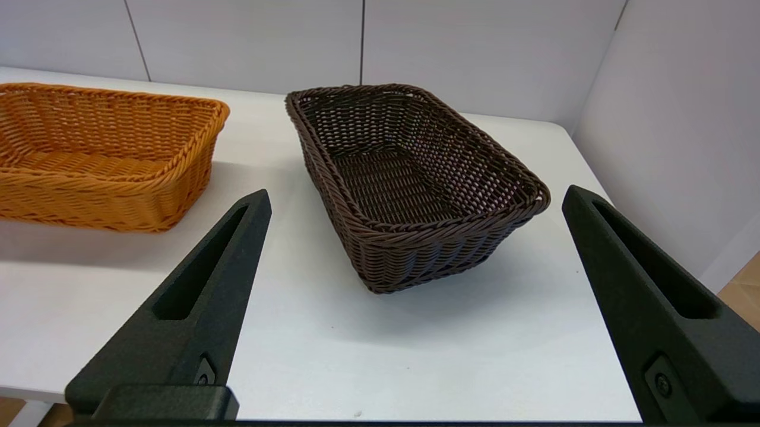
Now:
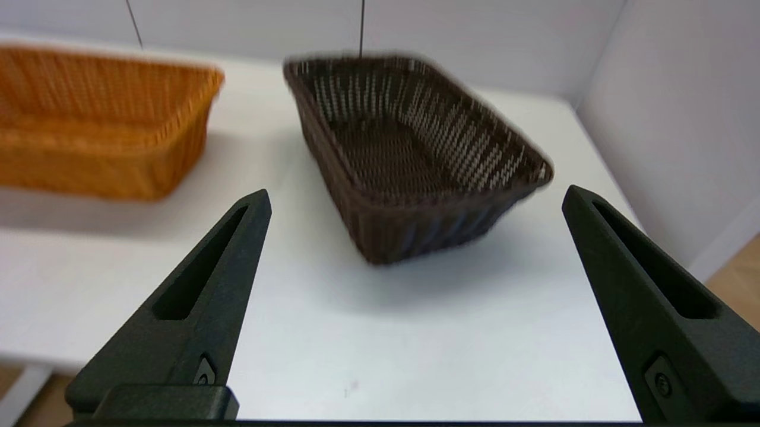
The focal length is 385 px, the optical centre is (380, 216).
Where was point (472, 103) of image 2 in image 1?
[470, 130]
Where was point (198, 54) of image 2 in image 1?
[203, 88]
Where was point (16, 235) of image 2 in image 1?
[24, 268]
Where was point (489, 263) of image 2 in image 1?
[491, 288]
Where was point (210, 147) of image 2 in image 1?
[215, 178]
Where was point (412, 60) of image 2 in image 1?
[410, 88]
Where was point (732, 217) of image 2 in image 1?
[732, 238]
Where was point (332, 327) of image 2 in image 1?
[335, 356]
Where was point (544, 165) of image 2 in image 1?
[540, 189]
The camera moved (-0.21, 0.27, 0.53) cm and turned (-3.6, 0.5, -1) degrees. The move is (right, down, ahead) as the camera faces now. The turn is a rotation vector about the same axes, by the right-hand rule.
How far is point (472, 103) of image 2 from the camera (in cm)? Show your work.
In image 1: (470, 130)
Lens distortion: small
Corrected for the turn = (470, 130) rotated by (3.6, -0.5, 1) degrees = (470, 106)
Disparity in y = 106 - 103 = 3 px, too small to triangulate
Depth ≈ 40.3 cm
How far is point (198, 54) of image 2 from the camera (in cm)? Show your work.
In image 1: (203, 88)
Lens distortion: small
Corrected for the turn = (203, 88) rotated by (3.6, -0.5, 1) degrees = (197, 57)
Disparity in y = 57 - 54 = 3 px, too small to triangulate
Depth ≈ 65.5 cm
